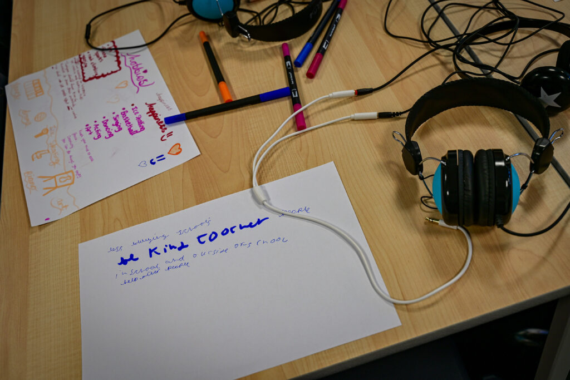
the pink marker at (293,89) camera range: 27.2 in
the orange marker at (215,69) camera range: 28.7 in
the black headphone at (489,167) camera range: 20.7 in
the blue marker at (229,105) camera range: 27.5 in
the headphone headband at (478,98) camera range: 24.8 in
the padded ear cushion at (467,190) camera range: 20.7 in
